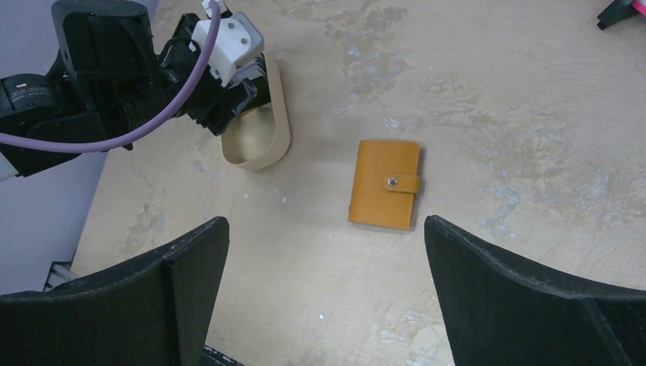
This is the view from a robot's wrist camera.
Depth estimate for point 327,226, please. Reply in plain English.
Point 327,226 has a depth from the camera of 43.4cm.
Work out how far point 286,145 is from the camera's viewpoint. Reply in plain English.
The distance from the camera to point 286,145 is 48.3cm.
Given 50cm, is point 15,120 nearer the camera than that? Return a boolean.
true
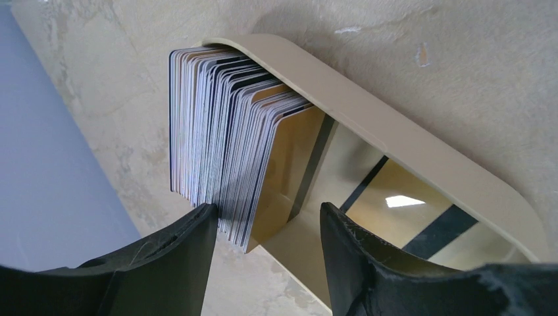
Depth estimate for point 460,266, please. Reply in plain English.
Point 460,266 has a depth from the camera of 14.6cm.
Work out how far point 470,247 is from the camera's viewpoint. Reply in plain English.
The distance from the camera to point 470,247 is 14.0cm.
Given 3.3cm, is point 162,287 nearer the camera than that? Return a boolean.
false
